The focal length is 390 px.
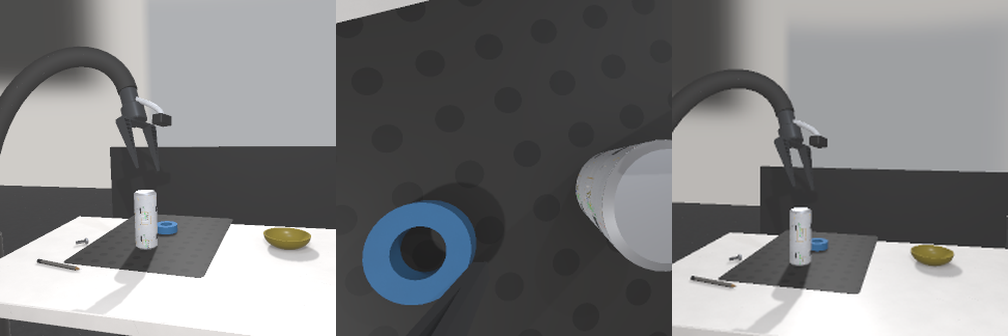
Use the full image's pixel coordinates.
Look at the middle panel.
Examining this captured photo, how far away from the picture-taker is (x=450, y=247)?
0.889ft

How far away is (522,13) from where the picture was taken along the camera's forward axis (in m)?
0.28

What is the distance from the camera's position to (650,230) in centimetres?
14.6

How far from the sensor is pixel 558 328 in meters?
0.28

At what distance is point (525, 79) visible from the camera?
28.5 centimetres

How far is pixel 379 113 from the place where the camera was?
0.29m
